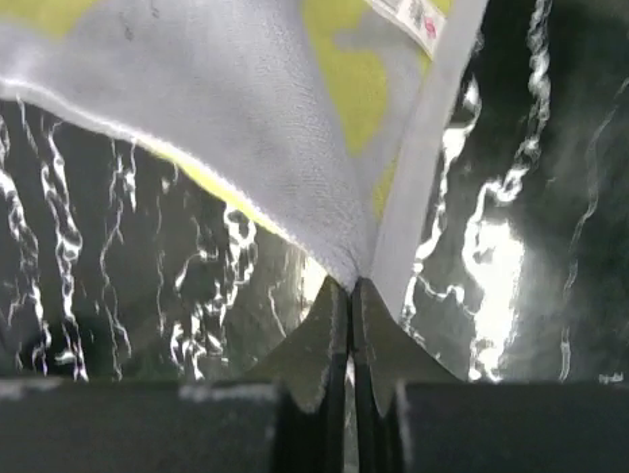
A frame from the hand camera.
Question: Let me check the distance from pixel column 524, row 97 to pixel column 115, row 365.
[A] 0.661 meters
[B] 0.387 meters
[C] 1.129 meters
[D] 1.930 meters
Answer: [B] 0.387 meters

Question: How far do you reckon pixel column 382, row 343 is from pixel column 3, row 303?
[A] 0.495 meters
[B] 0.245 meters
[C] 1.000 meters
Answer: [A] 0.495 meters

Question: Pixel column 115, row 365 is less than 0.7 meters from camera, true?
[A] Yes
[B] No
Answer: [A] Yes

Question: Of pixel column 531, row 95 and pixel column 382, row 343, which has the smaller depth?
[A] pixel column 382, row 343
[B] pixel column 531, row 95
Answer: [A] pixel column 382, row 343

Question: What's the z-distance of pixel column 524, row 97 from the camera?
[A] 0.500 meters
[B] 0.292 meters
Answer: [B] 0.292 meters

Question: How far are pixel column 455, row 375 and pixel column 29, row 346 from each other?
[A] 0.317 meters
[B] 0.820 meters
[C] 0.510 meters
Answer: [C] 0.510 meters

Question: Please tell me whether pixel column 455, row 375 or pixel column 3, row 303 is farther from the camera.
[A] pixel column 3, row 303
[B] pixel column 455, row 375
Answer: [A] pixel column 3, row 303

